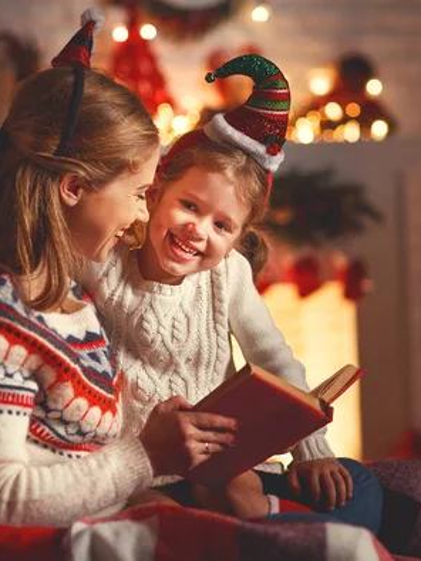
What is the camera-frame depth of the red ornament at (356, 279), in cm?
367.2
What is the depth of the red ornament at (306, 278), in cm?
358.0
